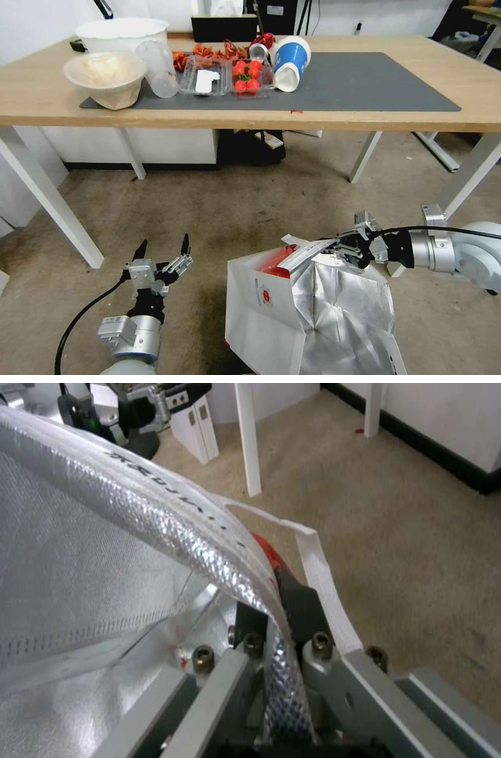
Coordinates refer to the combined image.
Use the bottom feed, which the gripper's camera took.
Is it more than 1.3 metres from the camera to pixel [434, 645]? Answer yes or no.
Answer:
no
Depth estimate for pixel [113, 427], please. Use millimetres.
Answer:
Its depth is about 308 millimetres.
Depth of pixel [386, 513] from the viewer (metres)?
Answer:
Roughly 0.79 metres.
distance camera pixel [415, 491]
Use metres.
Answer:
I'd estimate 0.80 metres.
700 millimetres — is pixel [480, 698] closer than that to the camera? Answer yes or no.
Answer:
yes
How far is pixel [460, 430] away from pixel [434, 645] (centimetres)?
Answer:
I'd say 54 centimetres.
